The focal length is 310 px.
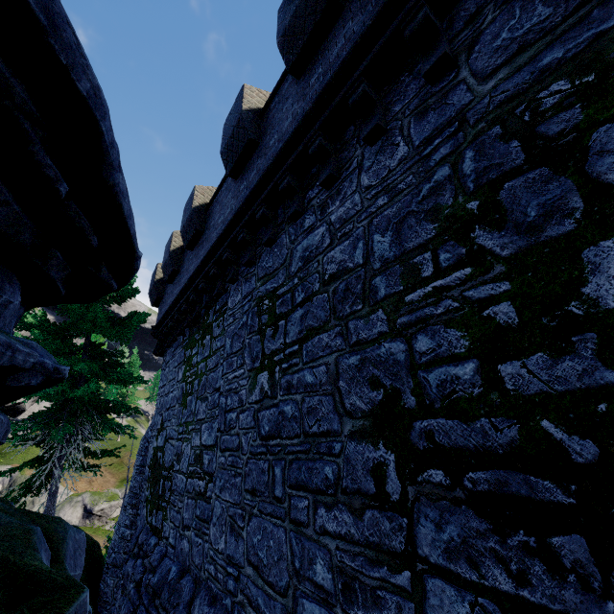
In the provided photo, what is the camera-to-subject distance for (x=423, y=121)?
3695 mm

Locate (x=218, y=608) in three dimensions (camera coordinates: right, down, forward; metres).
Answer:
(-1.50, 5.09, 5.18)

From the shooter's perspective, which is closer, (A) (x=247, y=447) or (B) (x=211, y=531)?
(A) (x=247, y=447)

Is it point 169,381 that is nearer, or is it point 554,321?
point 554,321

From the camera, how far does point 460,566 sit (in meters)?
2.38

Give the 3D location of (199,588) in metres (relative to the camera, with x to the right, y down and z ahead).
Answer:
(-2.10, 5.47, 5.97)

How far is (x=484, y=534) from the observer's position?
2293 millimetres

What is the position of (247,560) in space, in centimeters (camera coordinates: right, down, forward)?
(-93, 399, 483)

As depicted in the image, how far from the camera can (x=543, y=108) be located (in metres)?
2.58

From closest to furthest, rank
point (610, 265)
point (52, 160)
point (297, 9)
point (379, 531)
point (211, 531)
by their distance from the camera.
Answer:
point (610, 265) < point (379, 531) < point (52, 160) < point (297, 9) < point (211, 531)

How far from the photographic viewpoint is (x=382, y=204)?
13.1 ft

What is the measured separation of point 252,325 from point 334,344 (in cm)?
283

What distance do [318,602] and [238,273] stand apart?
6459 mm

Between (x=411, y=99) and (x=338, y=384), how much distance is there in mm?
3794

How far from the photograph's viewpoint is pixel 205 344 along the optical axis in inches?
357

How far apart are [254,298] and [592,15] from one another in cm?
593

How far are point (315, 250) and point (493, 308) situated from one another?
307 centimetres

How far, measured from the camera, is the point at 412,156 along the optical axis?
3729 mm

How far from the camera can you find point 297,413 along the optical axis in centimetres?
455

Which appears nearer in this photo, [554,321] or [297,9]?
[554,321]

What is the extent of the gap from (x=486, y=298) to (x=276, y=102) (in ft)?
21.3

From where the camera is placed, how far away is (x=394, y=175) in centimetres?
391

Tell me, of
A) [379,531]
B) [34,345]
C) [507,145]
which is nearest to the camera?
[507,145]
